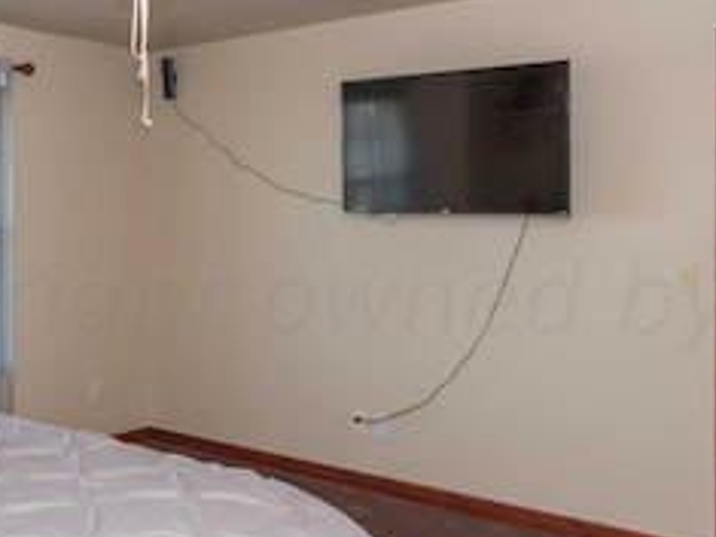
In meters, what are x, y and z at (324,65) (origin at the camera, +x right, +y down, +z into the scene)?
(-0.19, -1.01, 4.92)

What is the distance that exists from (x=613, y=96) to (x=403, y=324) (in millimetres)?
1367

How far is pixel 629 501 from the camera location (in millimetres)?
4207

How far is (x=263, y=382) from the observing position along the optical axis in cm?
519

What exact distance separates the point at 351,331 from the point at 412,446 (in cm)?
64

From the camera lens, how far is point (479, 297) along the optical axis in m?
4.55

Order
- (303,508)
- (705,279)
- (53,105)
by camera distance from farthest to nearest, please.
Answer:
1. (53,105)
2. (705,279)
3. (303,508)

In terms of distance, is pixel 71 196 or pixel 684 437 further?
pixel 71 196

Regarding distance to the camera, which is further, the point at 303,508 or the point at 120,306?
the point at 120,306

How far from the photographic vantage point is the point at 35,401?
191 inches

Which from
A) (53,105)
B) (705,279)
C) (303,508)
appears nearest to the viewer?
(303,508)

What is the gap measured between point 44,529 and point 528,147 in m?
2.90

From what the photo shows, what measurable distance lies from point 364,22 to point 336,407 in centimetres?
190

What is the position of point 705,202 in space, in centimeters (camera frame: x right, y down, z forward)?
(129, -24, 404)

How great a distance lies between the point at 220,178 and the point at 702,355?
2.55 m

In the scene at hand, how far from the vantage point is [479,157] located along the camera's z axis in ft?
14.3

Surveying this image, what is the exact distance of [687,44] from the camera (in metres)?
4.07

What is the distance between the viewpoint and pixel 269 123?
16.8ft

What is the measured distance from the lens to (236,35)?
509cm

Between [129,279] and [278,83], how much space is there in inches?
55.0

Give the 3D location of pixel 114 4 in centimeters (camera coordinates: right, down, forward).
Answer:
(-111, -119, 427)

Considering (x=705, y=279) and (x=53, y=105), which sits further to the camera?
(x=53, y=105)

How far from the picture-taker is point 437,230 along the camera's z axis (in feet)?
15.2
